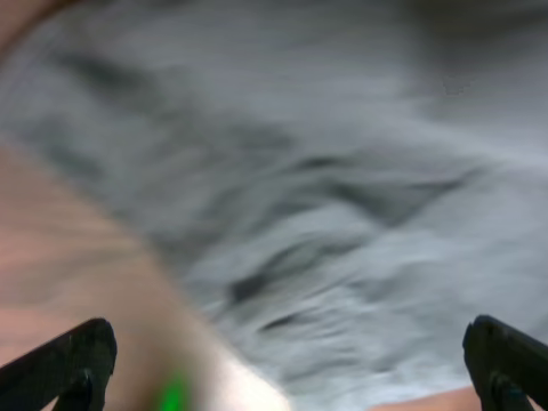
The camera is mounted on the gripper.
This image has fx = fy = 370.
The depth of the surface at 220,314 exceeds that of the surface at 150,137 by 5.9 cm.
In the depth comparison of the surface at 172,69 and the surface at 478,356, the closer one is the surface at 478,356.
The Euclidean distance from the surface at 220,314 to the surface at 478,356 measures 14.8 cm.
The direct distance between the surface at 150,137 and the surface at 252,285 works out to 9.4 cm.
